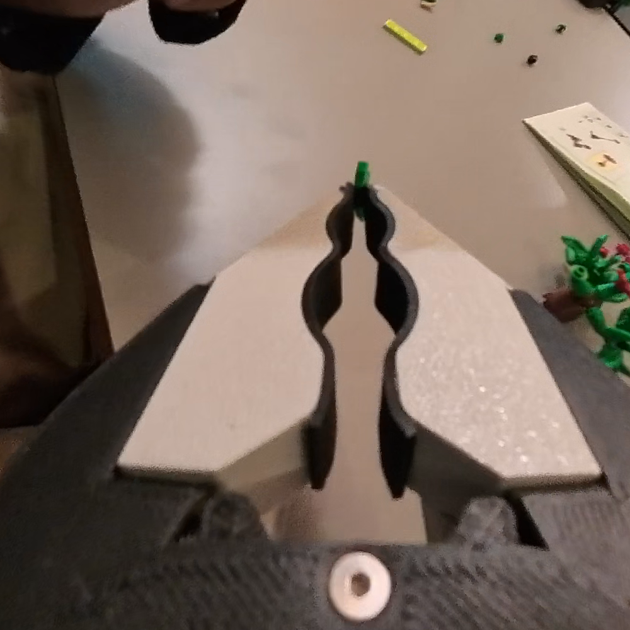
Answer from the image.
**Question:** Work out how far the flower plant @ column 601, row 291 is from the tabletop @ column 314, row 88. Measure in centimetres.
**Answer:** 17.5

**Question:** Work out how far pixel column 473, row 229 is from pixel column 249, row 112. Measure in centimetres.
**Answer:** 12.6

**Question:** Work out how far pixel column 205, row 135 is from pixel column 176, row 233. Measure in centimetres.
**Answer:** 5.4

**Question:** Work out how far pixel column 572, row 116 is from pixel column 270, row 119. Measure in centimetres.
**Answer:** 24.9

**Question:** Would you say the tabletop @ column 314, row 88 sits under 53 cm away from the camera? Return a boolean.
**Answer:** true

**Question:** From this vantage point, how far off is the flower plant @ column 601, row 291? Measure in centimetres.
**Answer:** 22.0

